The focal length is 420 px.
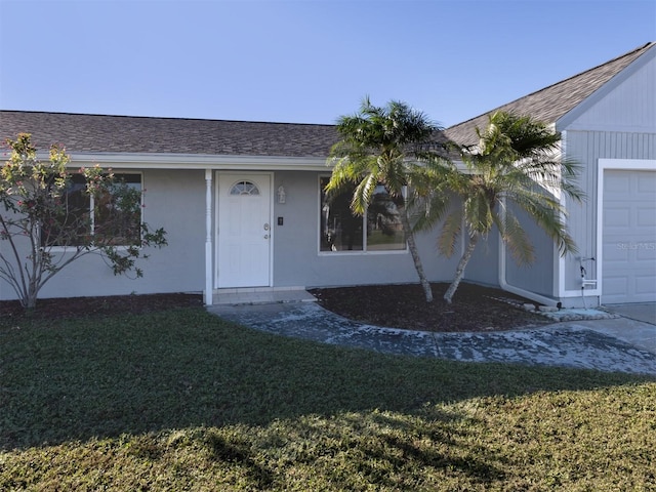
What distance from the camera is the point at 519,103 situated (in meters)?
9.79

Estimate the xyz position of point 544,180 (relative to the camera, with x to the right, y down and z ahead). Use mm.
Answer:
(3584, -1076, 6984)

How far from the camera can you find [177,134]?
8797mm

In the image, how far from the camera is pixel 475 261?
31.7 ft

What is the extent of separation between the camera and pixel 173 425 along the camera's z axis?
10.5 feet

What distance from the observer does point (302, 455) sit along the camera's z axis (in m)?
2.85

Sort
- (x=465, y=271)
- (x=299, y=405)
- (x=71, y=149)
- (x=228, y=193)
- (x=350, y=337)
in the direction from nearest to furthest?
(x=299, y=405) < (x=350, y=337) < (x=71, y=149) < (x=228, y=193) < (x=465, y=271)

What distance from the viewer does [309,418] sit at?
3.33 metres

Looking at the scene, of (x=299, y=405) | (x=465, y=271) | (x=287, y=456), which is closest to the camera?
(x=287, y=456)

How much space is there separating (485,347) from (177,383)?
3.58m

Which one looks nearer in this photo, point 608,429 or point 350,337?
point 608,429

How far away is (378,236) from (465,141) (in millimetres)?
2967

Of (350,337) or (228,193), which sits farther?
(228,193)

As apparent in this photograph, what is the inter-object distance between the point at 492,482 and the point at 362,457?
812mm

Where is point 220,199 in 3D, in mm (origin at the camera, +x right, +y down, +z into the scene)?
(-2094, -912, 8258)

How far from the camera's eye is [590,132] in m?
7.17

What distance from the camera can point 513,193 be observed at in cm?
648

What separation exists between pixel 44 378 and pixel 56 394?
1.51 feet

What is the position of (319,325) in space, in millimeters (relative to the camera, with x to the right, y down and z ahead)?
(-128, 1165, 6195)

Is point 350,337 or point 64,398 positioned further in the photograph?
point 350,337

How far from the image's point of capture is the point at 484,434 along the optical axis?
3.12 m

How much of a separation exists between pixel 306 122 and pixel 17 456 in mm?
10350

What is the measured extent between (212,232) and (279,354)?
4040 mm
